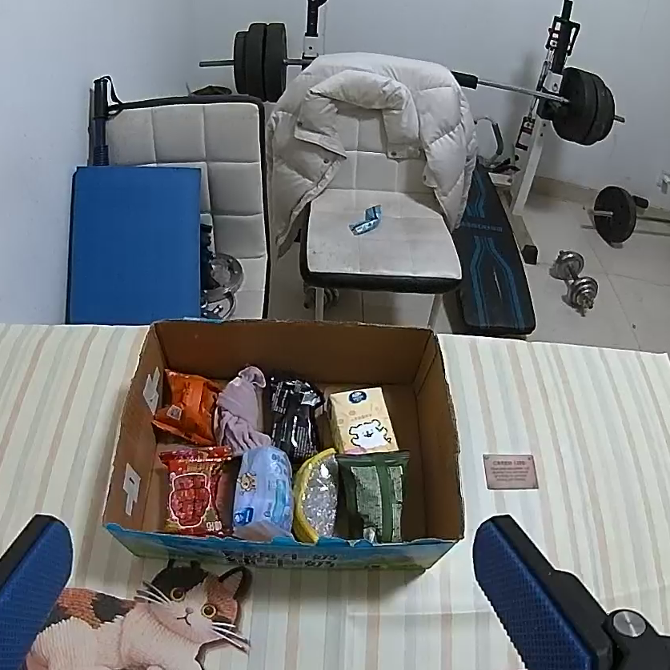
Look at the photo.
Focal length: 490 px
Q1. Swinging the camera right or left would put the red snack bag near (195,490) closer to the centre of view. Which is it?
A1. left

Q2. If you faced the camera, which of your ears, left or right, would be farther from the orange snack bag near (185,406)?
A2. left

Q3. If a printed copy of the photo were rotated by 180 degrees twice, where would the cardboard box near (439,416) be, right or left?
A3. right

